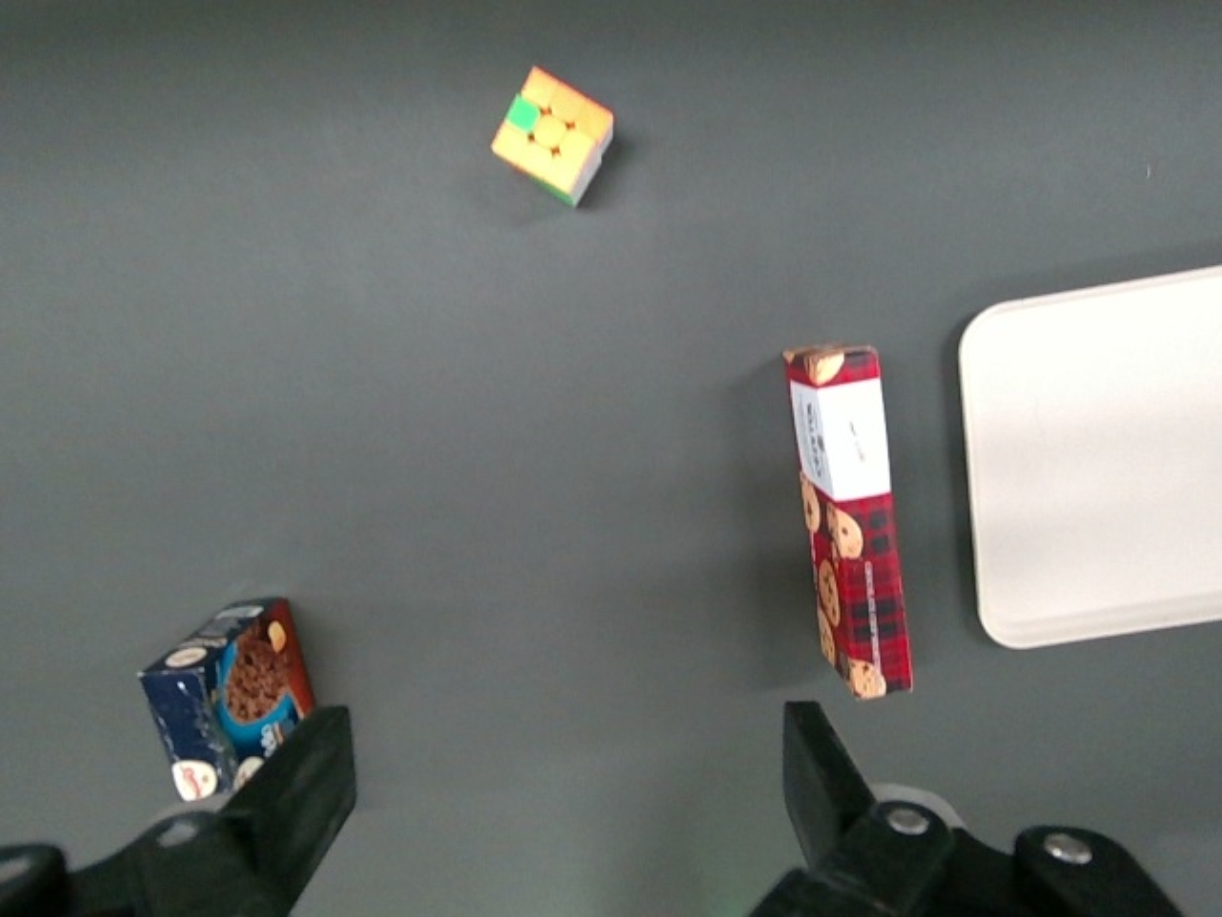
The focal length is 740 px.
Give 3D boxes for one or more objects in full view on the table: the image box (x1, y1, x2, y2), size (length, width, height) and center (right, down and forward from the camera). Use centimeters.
- red cookie box: [785, 344, 913, 699]; [23.3, 5.0, 9.0]; [16.1, 3.7, 51.7] cm

